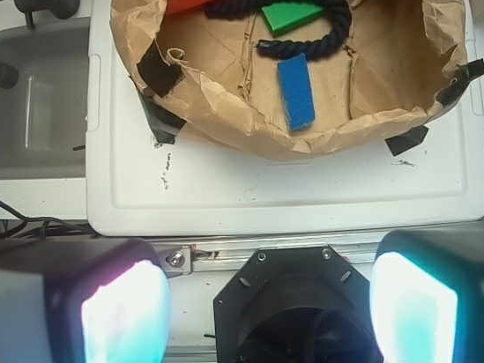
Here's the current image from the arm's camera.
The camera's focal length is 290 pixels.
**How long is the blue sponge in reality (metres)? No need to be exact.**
0.07

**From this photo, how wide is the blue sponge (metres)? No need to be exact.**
0.03

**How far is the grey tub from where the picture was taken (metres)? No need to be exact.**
0.33

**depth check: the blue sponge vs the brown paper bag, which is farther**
blue sponge

